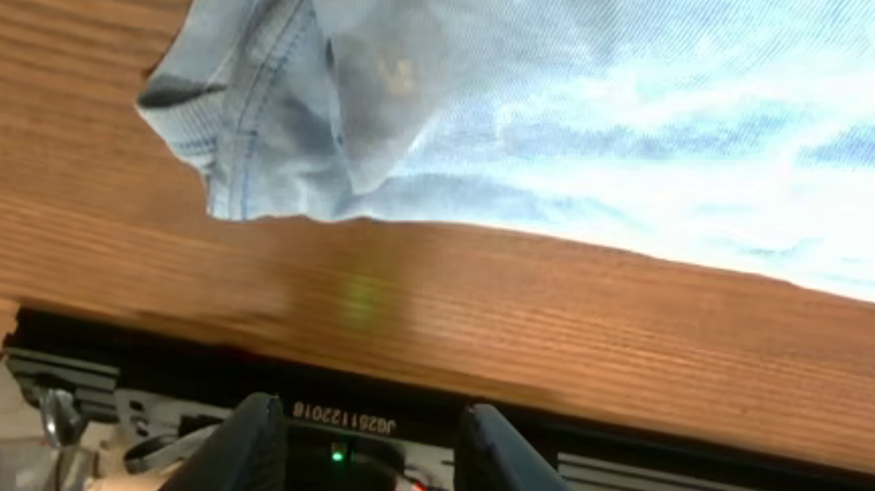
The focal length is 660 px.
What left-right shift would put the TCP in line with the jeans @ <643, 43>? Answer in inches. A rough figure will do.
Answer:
2in right
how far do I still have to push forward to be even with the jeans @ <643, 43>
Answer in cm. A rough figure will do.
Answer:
6cm
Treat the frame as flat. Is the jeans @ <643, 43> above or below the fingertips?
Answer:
above
